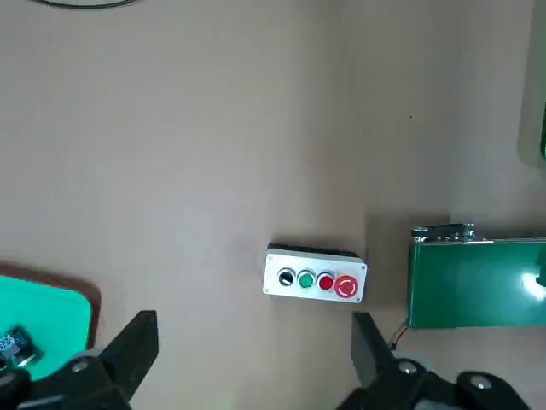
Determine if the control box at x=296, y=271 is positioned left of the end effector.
no
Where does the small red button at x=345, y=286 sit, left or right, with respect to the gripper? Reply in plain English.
Relative to the end effector, the small red button at x=345, y=286 falls on the right.
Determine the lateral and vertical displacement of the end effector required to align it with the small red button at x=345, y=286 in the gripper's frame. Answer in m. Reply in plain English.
The sideways and vertical offset from the gripper's axis to the small red button at x=345, y=286 is 0.119 m to the right and 0.123 m down.
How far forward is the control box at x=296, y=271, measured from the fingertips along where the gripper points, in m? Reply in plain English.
The forward offset of the control box at x=296, y=271 from the gripper's fingertips along the tool axis is 0.389 m.
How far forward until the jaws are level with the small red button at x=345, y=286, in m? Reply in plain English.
The forward distance from the fingertips along the gripper's pointing direction to the small red button at x=345, y=286 is 0.375 m.
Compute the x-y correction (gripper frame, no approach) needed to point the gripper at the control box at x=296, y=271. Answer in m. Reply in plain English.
To center the control box at x=296, y=271 on the tool axis, the gripper moves 0.038 m to the right and 0.102 m down.
